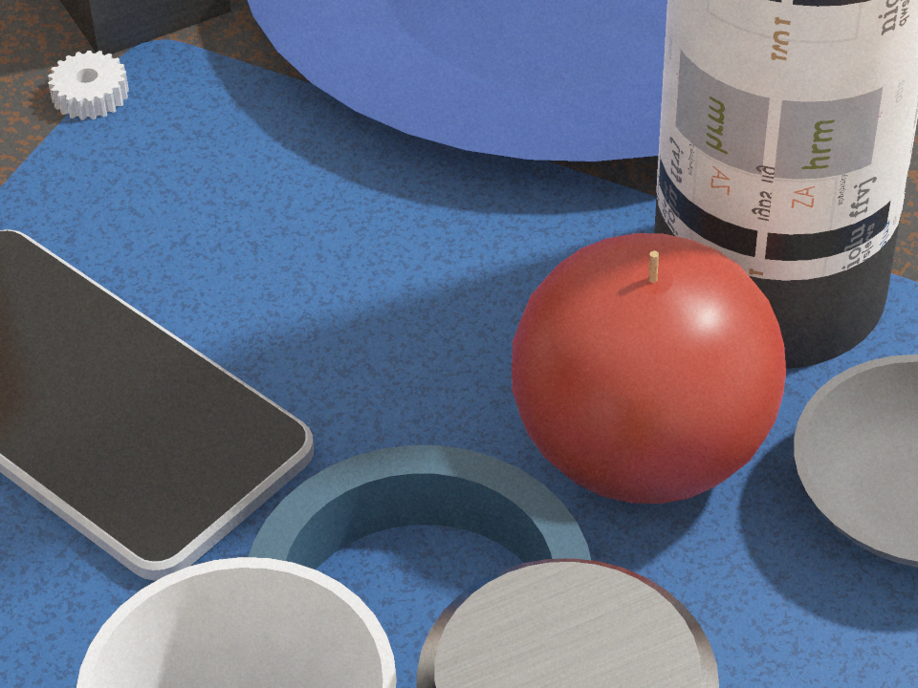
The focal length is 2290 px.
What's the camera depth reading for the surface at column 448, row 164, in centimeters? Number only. 78.6
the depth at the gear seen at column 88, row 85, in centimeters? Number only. 80.5
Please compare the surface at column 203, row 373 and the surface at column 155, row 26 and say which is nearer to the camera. surface at column 203, row 373
